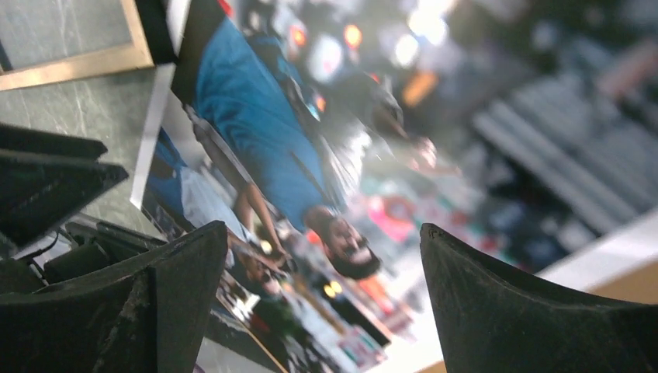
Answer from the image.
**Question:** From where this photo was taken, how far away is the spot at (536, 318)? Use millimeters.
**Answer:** 61 mm

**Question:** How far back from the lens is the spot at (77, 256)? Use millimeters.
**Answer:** 413 mm

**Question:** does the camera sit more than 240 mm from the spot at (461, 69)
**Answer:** no

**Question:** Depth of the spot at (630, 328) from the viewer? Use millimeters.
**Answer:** 45 mm

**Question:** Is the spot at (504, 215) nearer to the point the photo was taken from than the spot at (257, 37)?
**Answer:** yes

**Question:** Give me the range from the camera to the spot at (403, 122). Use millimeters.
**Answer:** 178 mm

